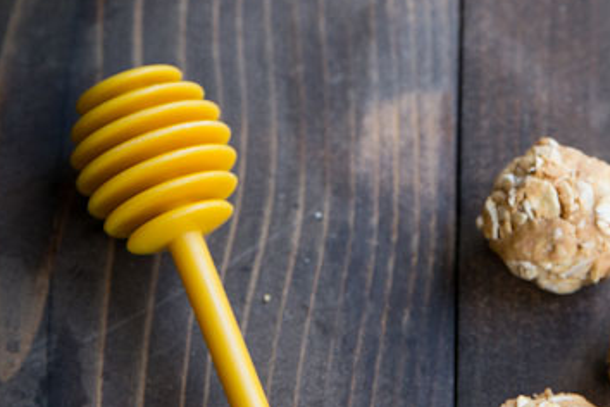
[request] From this vantage point, how far off is the oat-covered protein ball located at x=560, y=218? (in metres) Answer in JSON.
[reply] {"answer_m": 0.427}
[request] Need depth of the honey dipper grooved head located at x=152, y=157 from the camera. (in metres) Answer in JSON.
[reply] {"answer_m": 0.419}
[request] Would the spot at x=390, y=62 be more than 0.19m from the camera in this shot? Answer in JSON.
[reply] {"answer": true}
[request] What's the depth to the spot at x=381, y=42? (in metres) Answer in JSON.
[reply] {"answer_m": 0.462}
[request] please estimate depth for the spot at x=369, y=45
(in metres) Answer in JSON.
[reply] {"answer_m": 0.462}
